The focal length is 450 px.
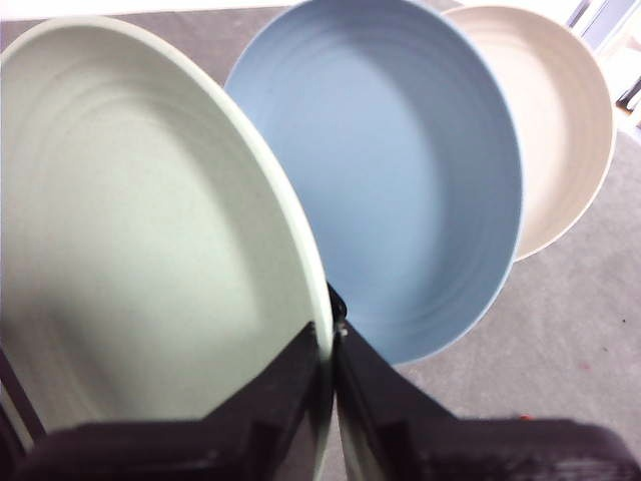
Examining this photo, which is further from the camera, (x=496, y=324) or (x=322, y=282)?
(x=496, y=324)

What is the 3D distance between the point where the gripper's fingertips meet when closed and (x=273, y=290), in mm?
23

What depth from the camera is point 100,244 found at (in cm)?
17.2

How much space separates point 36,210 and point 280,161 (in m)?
0.142

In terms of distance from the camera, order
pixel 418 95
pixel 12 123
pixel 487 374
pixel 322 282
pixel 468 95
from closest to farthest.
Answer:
pixel 322 282
pixel 12 123
pixel 468 95
pixel 418 95
pixel 487 374

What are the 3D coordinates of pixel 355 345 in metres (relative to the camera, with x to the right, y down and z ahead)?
(0.007, 0.025, 0.110)

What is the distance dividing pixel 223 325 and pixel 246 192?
0.160ft

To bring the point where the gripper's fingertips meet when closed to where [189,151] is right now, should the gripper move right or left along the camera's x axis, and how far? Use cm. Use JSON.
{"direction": "left", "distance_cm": 4.4}

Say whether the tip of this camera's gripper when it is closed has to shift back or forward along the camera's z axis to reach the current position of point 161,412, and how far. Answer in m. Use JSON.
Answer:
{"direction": "forward", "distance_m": 0.043}

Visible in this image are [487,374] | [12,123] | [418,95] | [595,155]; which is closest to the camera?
[12,123]

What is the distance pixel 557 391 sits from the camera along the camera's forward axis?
36.2 centimetres

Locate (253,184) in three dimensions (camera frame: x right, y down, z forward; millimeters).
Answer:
(-22, -16, 132)

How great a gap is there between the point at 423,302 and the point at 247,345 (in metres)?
0.120

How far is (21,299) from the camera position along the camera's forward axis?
0.640ft

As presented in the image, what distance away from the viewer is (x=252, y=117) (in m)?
0.285

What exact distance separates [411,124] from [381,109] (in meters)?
0.020

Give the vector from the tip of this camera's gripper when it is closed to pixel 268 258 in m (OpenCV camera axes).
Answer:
(-0.018, -0.022, 0.007)

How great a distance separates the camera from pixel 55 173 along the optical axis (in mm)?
172

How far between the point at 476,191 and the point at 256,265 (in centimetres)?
11.8

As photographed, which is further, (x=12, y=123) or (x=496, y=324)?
(x=496, y=324)

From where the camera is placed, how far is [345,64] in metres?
0.249

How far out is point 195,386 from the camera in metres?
0.166

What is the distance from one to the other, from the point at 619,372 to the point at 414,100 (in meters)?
0.325

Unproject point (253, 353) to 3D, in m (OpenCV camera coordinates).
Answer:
(-0.025, 0.038, 0.153)

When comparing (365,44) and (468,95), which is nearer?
(468,95)

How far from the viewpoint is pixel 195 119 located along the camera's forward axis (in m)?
0.135

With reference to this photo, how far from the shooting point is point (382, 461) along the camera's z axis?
2.76 inches
